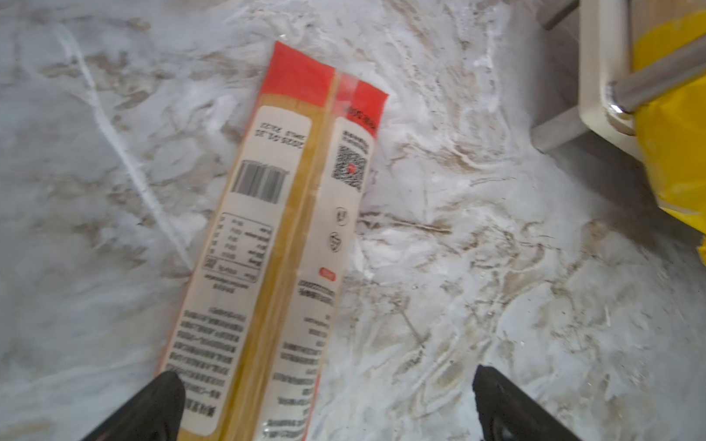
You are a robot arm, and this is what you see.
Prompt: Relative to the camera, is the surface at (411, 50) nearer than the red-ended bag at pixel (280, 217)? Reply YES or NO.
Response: NO

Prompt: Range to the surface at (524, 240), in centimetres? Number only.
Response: 26.7

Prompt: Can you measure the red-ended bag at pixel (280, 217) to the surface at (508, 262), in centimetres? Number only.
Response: 19.6

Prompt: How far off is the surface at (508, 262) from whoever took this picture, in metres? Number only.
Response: 0.254

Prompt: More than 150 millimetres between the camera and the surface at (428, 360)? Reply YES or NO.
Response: YES

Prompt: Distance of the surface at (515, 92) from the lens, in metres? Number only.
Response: 0.309

